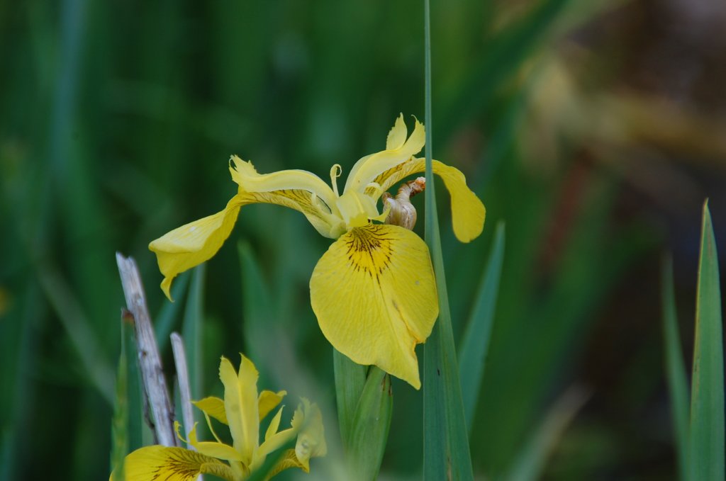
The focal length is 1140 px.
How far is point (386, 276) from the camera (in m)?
0.294
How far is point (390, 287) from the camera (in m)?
0.292
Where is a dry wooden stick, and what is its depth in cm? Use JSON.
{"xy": [148, 353], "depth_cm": 34.4}
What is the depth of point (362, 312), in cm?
28.6
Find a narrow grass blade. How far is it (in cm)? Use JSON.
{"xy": [481, 328], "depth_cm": 37.8}
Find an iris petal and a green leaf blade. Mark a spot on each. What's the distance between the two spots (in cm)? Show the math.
Iris petal: at (376, 298), depth ~ 28.9 cm
Green leaf blade: at (347, 392), depth ~ 30.3 cm
Offset in the image plane ~ 2.7 cm
Depth offset = 30.3 - 28.9 = 1.4 cm
Total distance = sqrt(offset in the image plane**2 + depth offset**2) = sqrt(2.7**2 + 1.4**2) = 3.0 cm
